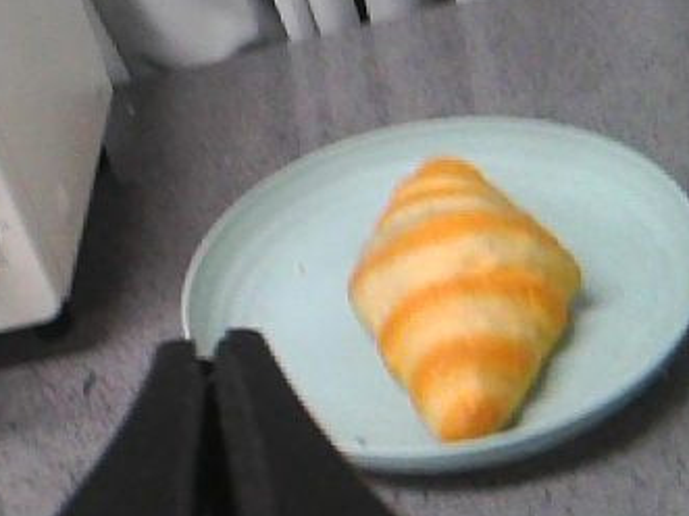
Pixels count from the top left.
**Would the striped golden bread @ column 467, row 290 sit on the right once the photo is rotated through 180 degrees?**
No.

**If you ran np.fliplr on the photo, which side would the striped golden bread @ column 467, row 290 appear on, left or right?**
Left.

